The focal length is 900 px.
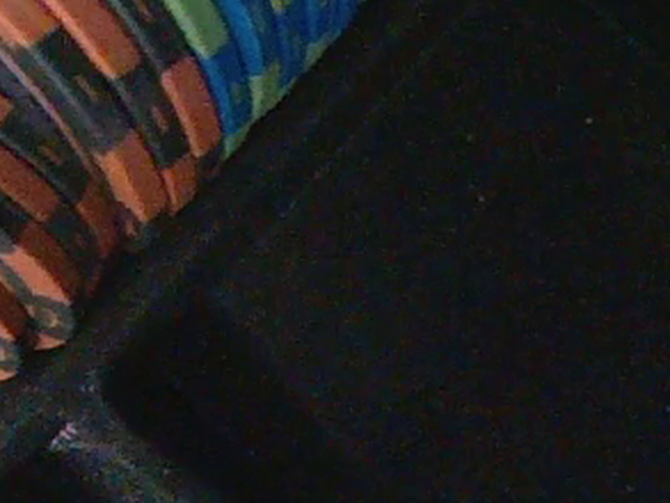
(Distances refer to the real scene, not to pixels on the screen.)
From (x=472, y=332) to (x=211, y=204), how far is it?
0.033 m

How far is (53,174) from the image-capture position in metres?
0.076

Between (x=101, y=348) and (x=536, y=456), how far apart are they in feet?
0.165

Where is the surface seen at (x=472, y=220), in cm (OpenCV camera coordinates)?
(1.6, -0.3, 10.1)

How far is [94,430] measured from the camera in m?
0.101

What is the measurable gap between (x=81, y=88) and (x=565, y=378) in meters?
0.061

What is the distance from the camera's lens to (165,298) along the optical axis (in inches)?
3.93

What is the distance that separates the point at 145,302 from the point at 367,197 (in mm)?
27

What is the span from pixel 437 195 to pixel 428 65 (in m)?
0.015

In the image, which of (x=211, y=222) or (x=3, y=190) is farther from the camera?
(x=211, y=222)

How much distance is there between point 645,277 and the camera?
0.327ft

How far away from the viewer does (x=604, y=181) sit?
10.0 cm

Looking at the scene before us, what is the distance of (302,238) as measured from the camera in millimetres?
103

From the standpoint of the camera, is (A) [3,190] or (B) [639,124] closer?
(A) [3,190]

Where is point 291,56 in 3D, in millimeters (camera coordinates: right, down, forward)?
(-4, -18, 83)

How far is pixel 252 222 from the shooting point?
102 millimetres

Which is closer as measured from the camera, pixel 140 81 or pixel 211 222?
pixel 140 81

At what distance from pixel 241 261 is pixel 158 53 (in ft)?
0.114

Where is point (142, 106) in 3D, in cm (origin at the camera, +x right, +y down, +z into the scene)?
(-1.6, -1.2, 7.4)

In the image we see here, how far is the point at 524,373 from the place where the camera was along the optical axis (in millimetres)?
101

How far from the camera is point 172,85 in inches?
2.96
